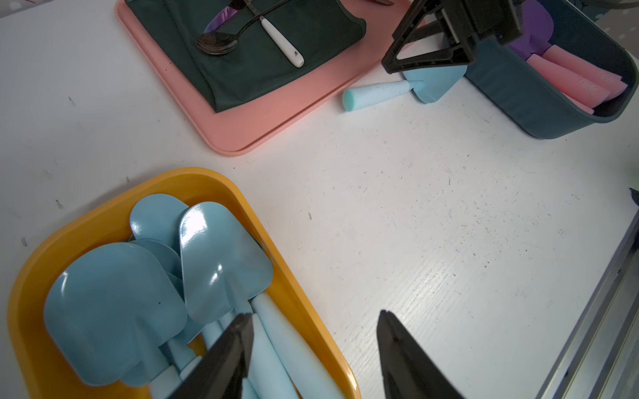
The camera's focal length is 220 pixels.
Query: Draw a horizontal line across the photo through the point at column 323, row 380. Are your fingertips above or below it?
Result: above
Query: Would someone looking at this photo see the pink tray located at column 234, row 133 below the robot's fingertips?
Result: no
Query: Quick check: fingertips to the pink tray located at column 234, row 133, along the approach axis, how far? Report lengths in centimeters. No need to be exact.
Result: 21 cm
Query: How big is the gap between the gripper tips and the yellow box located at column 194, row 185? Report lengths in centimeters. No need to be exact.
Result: 16 cm
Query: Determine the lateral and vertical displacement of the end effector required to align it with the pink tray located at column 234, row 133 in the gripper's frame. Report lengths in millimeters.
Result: 97 mm to the left, 28 mm up
